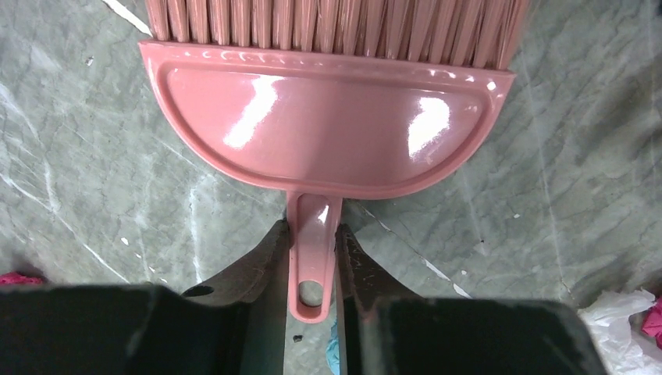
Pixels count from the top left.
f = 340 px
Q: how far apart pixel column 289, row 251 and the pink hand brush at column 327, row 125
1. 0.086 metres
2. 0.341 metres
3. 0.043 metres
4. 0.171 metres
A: 3. 0.043 metres
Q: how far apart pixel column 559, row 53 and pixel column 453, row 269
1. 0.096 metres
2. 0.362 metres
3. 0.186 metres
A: 1. 0.096 metres
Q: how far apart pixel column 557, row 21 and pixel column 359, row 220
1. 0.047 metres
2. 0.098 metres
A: 2. 0.098 metres
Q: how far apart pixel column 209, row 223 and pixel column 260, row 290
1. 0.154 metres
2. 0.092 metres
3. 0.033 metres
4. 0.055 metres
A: 2. 0.092 metres
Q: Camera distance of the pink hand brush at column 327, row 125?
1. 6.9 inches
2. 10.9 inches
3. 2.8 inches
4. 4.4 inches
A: 4. 4.4 inches
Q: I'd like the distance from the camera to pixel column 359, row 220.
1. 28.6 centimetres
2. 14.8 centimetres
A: 2. 14.8 centimetres
